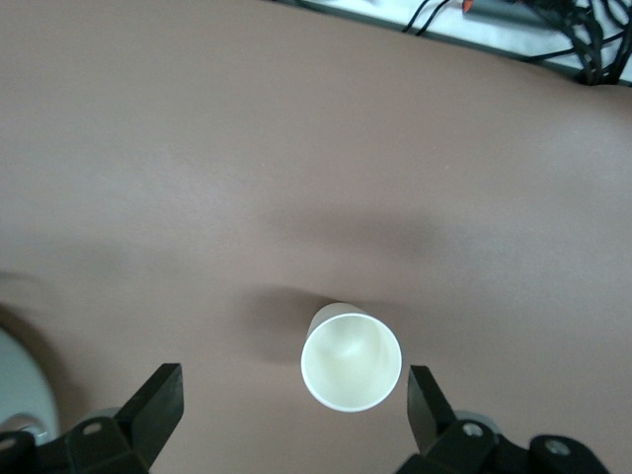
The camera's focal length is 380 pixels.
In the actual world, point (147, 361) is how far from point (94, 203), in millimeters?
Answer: Roughly 155mm
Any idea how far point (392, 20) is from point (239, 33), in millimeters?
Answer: Roughly 147mm
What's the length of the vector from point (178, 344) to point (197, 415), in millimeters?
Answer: Roughly 73mm
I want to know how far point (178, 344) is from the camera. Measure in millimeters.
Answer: Roughly 362mm
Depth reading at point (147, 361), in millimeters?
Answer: Roughly 361mm
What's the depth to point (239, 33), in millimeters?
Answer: Roughly 349mm
